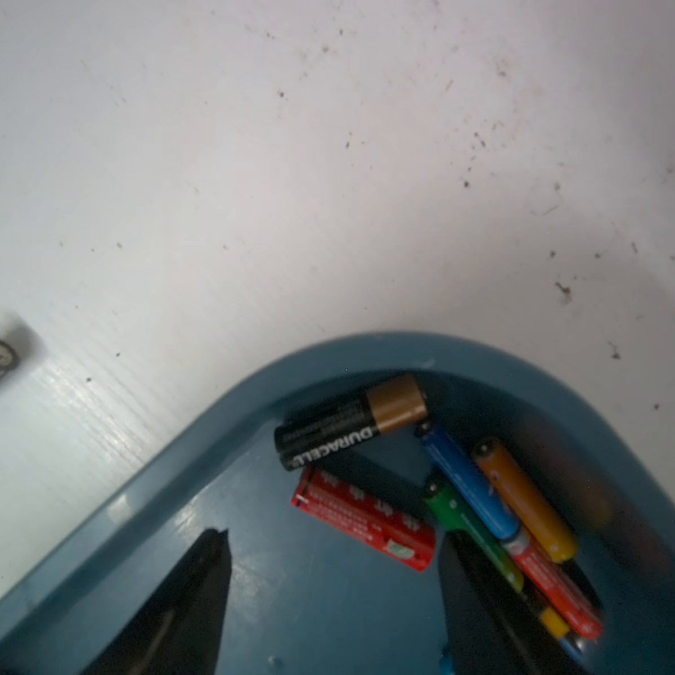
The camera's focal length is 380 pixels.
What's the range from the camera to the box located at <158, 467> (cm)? Somewhere near 6.5 centimetres.
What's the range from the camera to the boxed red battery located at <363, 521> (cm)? Somewhere near 12.1 centimetres.
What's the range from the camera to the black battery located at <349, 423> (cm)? Somewhere near 11.8 centimetres.
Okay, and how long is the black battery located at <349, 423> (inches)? It comes to about 1.9 inches.
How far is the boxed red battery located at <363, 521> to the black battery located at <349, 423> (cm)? approx 3.0 centimetres
